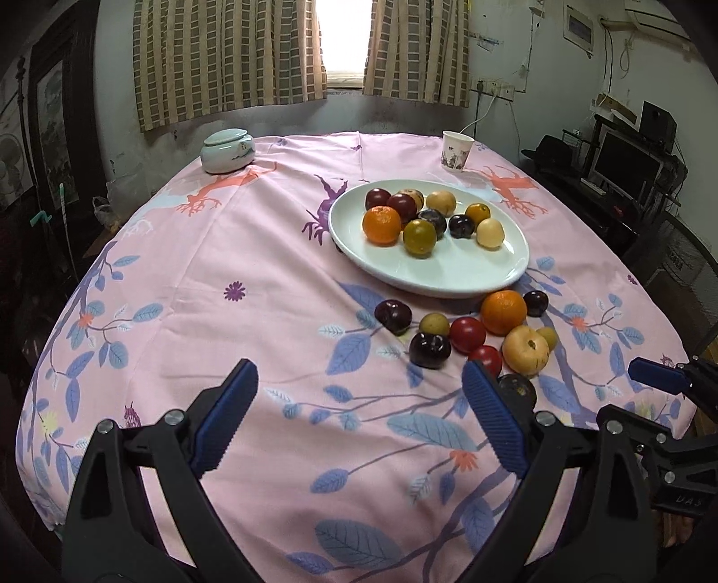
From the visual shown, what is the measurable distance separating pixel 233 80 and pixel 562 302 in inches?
49.50

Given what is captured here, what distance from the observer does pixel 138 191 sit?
818mm

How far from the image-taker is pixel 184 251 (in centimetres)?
32.3

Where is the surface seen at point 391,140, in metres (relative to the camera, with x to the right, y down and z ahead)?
(0.092, -0.403, 0.695)

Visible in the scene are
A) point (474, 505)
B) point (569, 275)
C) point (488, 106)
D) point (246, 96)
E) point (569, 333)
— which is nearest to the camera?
point (474, 505)

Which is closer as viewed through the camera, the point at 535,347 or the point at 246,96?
the point at 535,347

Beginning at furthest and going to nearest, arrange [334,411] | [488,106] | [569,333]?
[488,106] > [569,333] > [334,411]

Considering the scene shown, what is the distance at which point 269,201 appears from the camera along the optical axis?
419 mm

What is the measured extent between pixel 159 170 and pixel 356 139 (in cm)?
113.3

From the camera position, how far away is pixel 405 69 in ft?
2.740

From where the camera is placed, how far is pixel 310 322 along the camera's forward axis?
0.819ft

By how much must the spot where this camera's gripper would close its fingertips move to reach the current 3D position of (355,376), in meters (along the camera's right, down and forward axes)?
(-0.003, 0.038, 0.079)

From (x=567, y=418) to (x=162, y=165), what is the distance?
1.673 m

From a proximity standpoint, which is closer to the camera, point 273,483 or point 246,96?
point 273,483

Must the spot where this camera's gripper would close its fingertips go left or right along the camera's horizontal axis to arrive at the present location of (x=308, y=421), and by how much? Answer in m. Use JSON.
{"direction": "left", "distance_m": 0.035}

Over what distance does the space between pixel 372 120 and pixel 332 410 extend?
1.245 meters

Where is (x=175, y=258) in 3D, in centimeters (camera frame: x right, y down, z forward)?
(-24.7, -3.5, 31.1)

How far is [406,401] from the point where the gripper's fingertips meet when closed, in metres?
0.091

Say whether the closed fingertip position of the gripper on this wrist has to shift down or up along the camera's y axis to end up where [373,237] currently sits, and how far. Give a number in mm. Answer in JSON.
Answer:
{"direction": "up", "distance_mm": 89}

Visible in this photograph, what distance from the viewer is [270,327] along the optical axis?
0.796ft

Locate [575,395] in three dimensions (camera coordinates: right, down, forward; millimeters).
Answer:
(203, 104, 185)

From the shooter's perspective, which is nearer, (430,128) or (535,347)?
(535,347)

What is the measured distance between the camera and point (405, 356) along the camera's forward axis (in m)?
0.218

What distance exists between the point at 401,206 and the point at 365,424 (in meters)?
0.256

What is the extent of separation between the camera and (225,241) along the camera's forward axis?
0.340 meters

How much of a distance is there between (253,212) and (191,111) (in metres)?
1.031

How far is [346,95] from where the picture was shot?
101.2 centimetres
